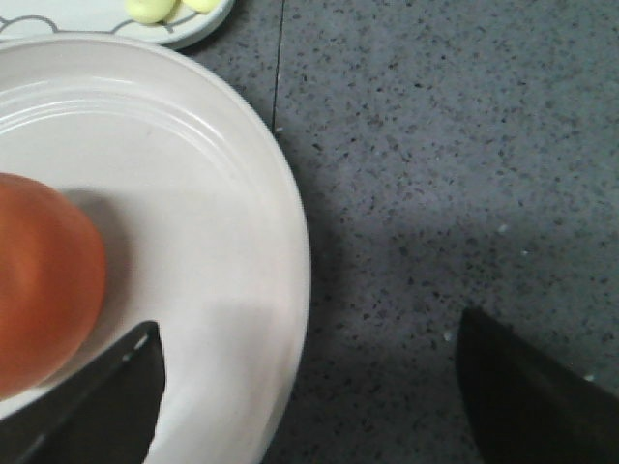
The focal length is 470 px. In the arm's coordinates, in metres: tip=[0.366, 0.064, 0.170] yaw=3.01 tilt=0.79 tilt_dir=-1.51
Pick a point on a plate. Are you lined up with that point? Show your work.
Plate: pixel (214, 193)
Going straight down, the gripper lands at: (339, 368)
Error right in the picture ≈ -0.042 m
Error up in the picture ≈ 0.063 m
Picture right, in the arm's axes = (cos(yaw), sin(yaw)) = (cos(3.01), sin(3.01)) = (-0.991, 0.131)
Picture up, in the arm's axes = (-sin(yaw), cos(yaw)) = (-0.131, -0.991)
Move = error right × picture right + error up × picture up = -0.042 × (-0.991, 0.131) + 0.063 × (-0.131, -0.991) = (0.033, -0.068) m
Goal = tip + move = (0.366, 0.064) + (0.033, -0.068) = (0.399, -0.004) m
Length of the move = √(0.033² + (-0.068)²) = 0.076 m
Lined up (within 0.02 m)? 0.076 ≥ 0.02, so no
